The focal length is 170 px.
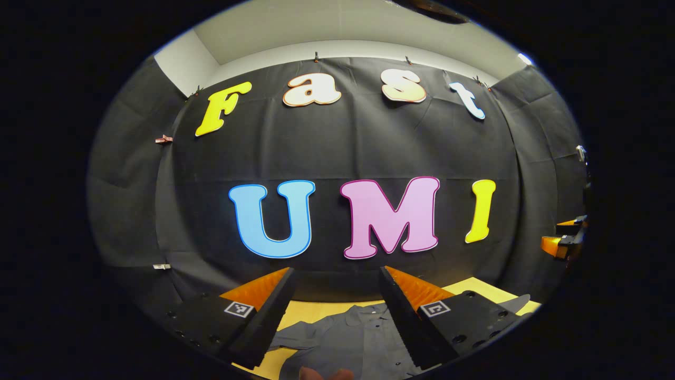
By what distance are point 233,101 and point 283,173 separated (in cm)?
50.3

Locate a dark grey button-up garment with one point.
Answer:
(348, 338)

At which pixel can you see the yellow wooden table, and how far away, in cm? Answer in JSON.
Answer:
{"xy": [311, 312], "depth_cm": 54.7}

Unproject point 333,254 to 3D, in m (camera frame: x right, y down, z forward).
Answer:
(-0.012, 0.245, 0.570)

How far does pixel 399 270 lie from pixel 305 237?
391 millimetres

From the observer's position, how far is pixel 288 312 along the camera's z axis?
53.4cm

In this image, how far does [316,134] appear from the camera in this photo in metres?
0.55

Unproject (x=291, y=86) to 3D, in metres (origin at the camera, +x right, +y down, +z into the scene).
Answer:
(-0.189, -0.511, 0.554)

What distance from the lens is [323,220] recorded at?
0.56 meters

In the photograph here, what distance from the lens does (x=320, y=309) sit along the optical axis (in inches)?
22.74

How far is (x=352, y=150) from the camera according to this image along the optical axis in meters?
0.55

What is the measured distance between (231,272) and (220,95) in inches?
38.62

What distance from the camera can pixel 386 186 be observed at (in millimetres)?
545

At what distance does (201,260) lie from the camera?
1.830ft

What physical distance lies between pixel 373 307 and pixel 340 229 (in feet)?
1.42

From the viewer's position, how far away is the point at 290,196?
556 mm
